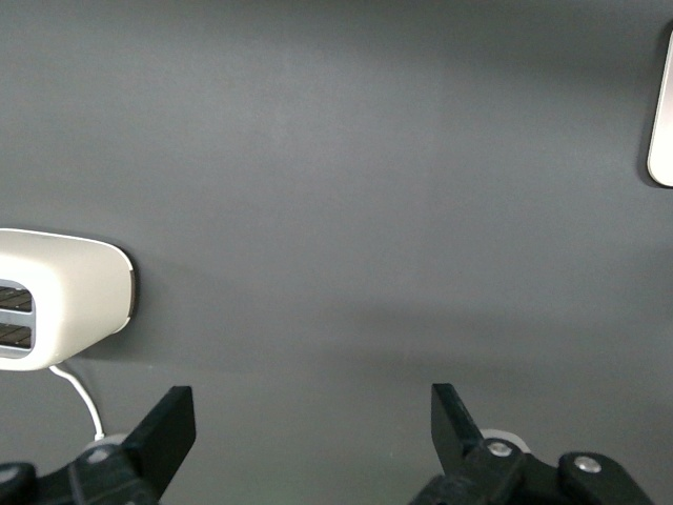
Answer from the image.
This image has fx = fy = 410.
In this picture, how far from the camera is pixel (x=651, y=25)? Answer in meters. Approximately 0.53 meters
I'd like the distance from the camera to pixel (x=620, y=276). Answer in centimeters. Approximately 57 centimeters
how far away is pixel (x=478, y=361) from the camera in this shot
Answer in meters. Approximately 0.60 meters
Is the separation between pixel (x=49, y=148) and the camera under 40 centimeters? No
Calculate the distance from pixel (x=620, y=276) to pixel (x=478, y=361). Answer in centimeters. Approximately 23 centimeters
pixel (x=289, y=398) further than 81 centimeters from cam No
